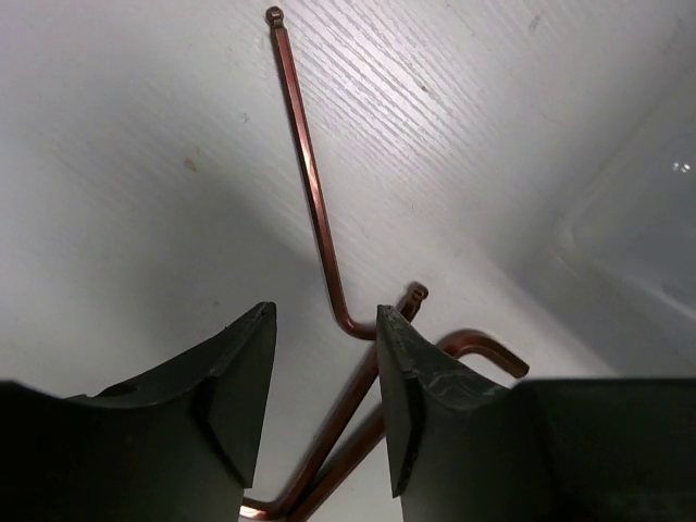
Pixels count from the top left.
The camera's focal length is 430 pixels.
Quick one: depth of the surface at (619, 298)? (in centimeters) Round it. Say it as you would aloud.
twenty-two centimetres
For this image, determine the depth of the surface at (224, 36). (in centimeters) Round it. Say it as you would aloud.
sixteen centimetres
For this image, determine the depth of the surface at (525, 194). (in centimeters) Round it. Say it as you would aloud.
twenty centimetres
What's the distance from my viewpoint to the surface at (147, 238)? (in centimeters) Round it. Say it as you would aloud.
eighteen centimetres
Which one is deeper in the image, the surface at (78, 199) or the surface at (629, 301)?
the surface at (629, 301)
